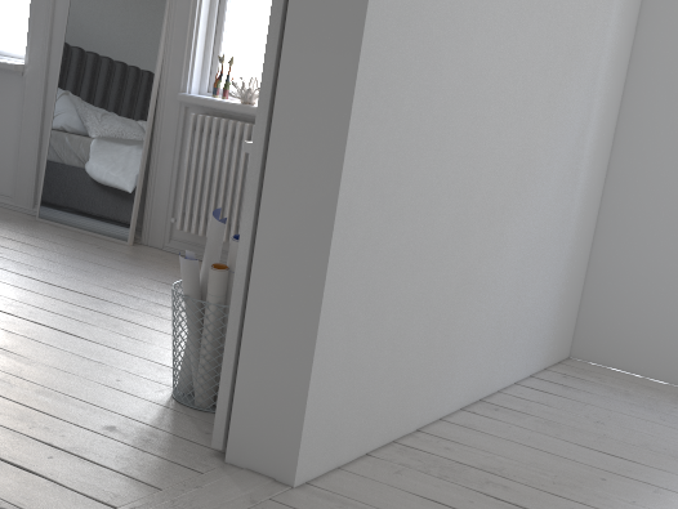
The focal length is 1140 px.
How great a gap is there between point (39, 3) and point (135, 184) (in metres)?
1.22

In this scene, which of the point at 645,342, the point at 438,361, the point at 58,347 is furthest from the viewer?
the point at 645,342

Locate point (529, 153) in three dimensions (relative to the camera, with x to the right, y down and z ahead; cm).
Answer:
(65, -34, 398)

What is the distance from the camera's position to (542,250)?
171 inches

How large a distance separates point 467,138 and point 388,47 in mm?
646

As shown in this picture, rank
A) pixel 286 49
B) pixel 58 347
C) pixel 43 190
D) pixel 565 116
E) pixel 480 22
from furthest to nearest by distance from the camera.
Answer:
pixel 43 190 > pixel 565 116 > pixel 58 347 > pixel 480 22 > pixel 286 49

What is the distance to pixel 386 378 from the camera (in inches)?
132

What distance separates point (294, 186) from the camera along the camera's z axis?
292 cm

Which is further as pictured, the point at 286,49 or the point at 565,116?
the point at 565,116

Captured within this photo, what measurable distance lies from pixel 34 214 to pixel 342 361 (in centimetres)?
378

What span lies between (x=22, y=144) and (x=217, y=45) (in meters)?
1.37

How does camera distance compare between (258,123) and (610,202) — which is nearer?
(258,123)

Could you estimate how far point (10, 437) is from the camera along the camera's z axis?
302 centimetres

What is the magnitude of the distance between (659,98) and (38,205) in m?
3.46

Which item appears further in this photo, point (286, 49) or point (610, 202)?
point (610, 202)

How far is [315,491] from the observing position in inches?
118

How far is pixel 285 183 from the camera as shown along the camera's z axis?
2.93m

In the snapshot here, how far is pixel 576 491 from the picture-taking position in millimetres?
3306

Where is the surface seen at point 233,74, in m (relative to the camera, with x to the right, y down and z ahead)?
(-0.53, -0.90, 5.73)

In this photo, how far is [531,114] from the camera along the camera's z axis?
12.9 feet

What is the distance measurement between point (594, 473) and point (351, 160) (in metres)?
1.33

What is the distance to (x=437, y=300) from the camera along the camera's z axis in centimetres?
356

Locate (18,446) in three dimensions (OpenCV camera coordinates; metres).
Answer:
(-0.85, 0.51, 2.97)
